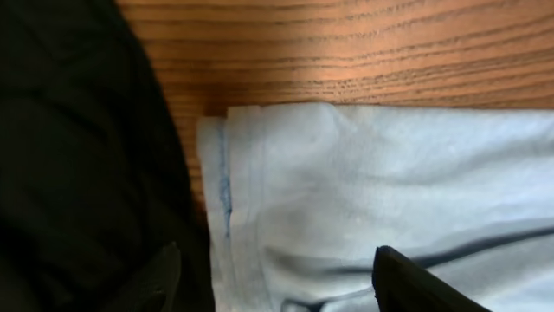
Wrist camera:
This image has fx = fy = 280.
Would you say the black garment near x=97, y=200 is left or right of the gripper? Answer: left
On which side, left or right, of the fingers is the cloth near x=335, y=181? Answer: right
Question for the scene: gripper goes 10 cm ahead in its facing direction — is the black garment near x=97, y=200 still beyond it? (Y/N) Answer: N
